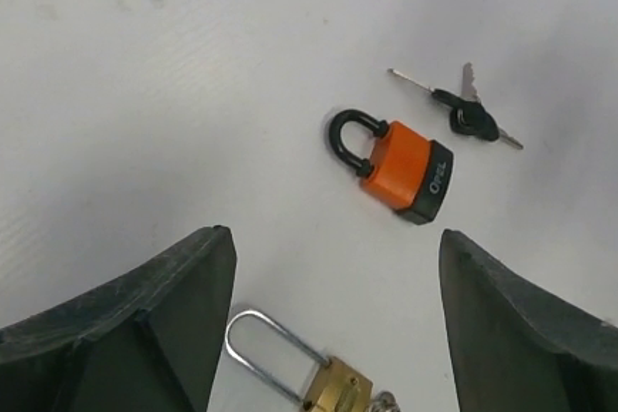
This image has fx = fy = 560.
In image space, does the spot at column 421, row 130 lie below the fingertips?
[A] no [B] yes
A
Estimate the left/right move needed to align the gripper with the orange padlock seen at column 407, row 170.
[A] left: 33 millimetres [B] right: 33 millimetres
B
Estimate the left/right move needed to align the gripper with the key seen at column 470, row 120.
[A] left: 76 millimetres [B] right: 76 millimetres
B
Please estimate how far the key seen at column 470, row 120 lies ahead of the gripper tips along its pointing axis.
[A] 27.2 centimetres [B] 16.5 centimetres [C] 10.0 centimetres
B
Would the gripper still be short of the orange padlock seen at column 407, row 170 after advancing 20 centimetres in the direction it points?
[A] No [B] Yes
A
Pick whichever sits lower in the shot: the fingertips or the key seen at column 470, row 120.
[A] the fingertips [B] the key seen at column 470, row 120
A
